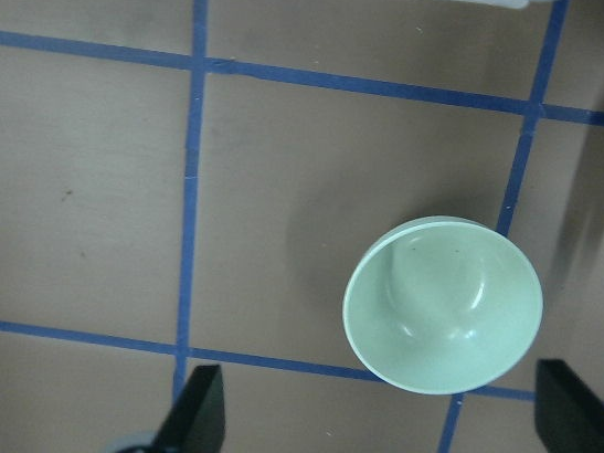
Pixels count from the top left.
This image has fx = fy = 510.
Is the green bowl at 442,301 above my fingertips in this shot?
yes

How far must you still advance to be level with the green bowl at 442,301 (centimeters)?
23.8

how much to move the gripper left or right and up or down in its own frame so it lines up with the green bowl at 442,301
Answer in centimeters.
6.9 right and 5.8 down

